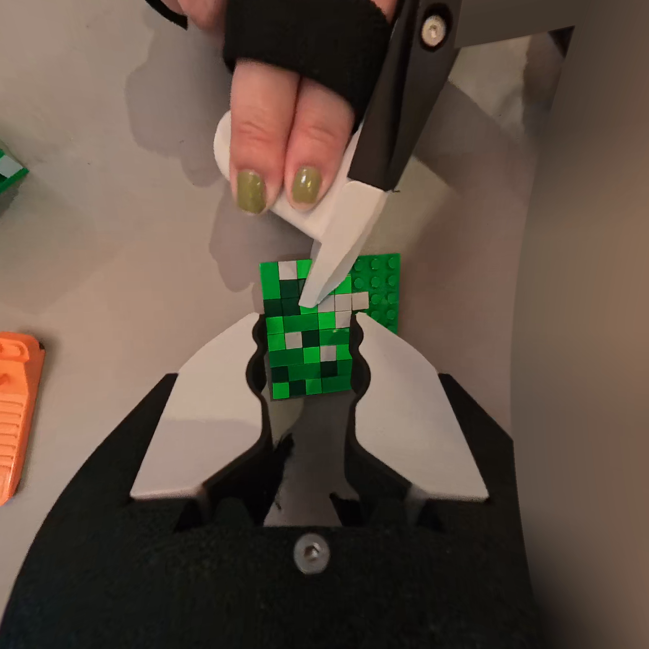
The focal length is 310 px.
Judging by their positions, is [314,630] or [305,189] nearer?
[314,630]

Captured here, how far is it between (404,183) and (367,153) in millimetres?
84

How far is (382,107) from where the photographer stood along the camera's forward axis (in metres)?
0.092

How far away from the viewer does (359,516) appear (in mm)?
157

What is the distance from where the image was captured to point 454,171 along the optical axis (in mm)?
178

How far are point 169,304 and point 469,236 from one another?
0.531ft

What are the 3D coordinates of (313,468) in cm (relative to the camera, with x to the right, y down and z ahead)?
(-0.6, 7.3, 15.3)

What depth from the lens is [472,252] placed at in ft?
0.584

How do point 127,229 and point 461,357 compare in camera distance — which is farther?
point 461,357

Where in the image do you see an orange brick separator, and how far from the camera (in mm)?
(5, 421), 120 mm

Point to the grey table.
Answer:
(100, 290)

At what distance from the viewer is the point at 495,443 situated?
74 mm

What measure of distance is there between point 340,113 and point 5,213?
0.150 metres

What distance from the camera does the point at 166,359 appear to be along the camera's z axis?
0.463 feet

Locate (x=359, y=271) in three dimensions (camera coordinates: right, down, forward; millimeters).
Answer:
(15, -24, 143)

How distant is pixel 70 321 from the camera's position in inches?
5.24

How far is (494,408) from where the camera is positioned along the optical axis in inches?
6.94

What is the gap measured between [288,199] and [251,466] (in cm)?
8.3

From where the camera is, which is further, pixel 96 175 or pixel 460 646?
pixel 96 175

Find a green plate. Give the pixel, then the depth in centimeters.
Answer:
(310, 353), 14.4 centimeters
